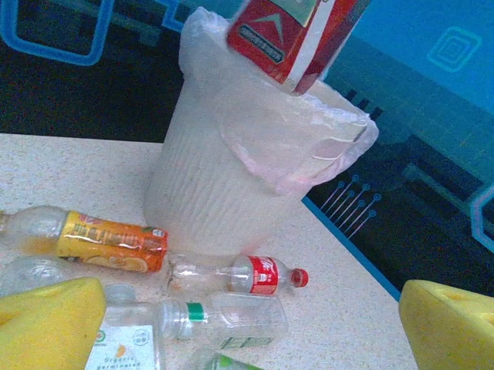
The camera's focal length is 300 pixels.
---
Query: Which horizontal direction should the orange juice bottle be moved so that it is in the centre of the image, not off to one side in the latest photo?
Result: right
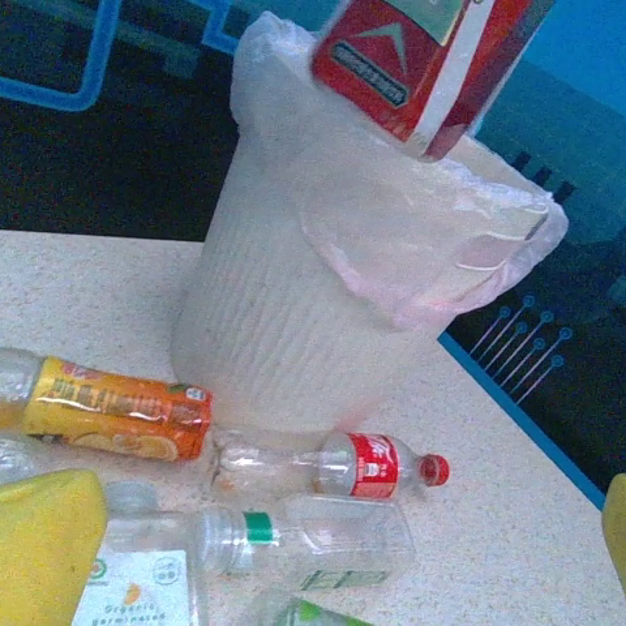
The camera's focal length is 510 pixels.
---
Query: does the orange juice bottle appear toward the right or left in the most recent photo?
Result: left
